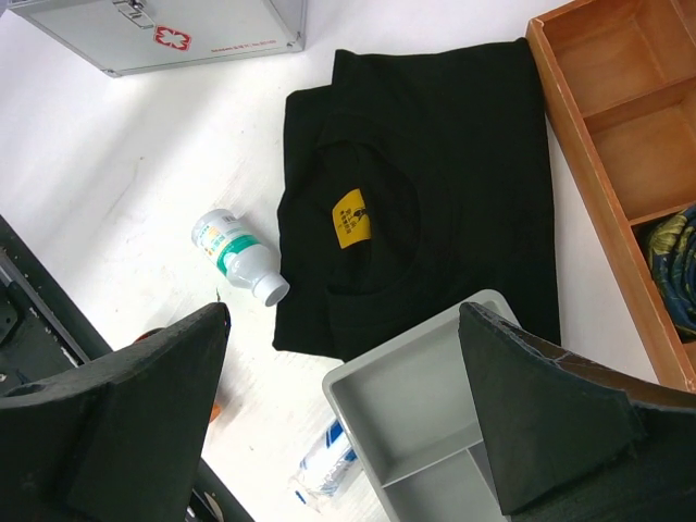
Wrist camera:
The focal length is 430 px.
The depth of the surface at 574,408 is 7.5 cm.
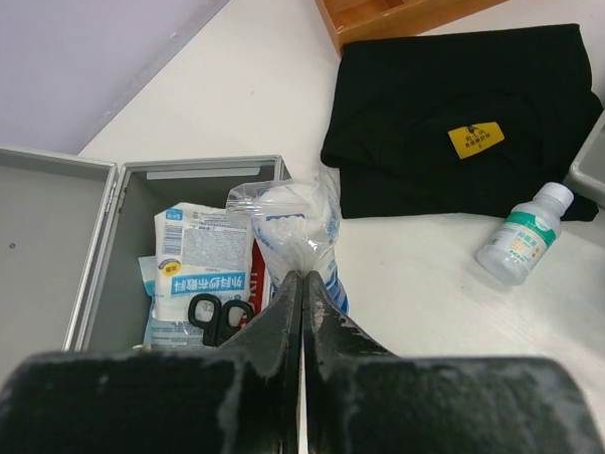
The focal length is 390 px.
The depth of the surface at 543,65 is 41.1 cm.
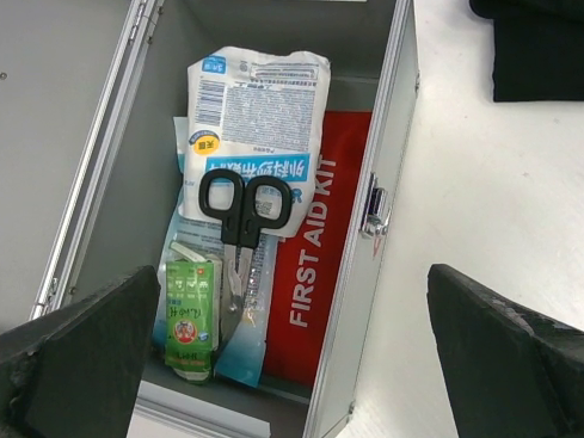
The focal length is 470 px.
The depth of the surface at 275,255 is 30.4 cm.
